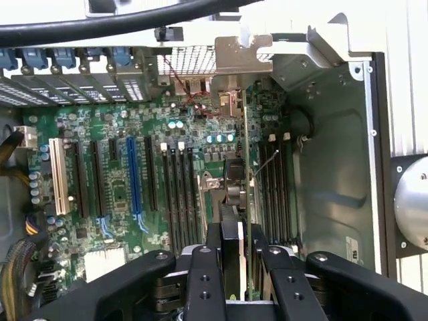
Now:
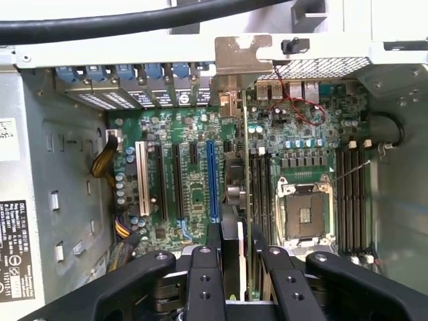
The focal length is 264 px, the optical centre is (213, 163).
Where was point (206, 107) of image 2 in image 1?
[126, 103]
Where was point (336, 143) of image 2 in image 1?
[258, 137]
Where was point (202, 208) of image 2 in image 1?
[126, 206]
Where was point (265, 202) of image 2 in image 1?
[190, 197]
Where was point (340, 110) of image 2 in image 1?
[260, 105]
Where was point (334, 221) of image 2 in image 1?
[261, 214]
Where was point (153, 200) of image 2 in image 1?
[71, 198]
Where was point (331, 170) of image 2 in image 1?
[255, 163]
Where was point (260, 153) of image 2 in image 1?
[180, 148]
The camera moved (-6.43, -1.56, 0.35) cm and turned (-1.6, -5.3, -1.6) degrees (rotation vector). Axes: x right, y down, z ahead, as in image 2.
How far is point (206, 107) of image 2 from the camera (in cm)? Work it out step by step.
Same point in image 1: (126, 103)
Lens distortion: small
Corrected for the turn = (126, 103) rotated by (1.6, 5.3, 1.6) degrees = (154, 95)
Shift in x = 154 − 206 = -52 px
Pixels from centre = 154 − 213 = -59 px
Depth = (focal length × move right − pixels from centre × move ahead) / shift = (264 × (-6.43) − (-59) × 0.35) / (-52) = (-1697.52 − (-20.65)) / (-52) = -1676.87 / (-52) = 32.2 cm
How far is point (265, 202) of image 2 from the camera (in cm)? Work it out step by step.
Same point in image 1: (190, 197)
Lens distortion: small
Corrected for the turn = (190, 197) rotated by (1.6, 5.3, 1.6) degrees = (214, 189)
Shift in x = 214 − 265 = -51 px
Pixels from centre = 214 − 213 = 1 px
Depth = (focal length × move right − pixels from centre × move ahead) / shift = (264 × (-6.43) − 1 × 0.35) / (-51) = (-1697.52 − 0.35) / (-51) = -1697.87 / (-51) = 33.3 cm
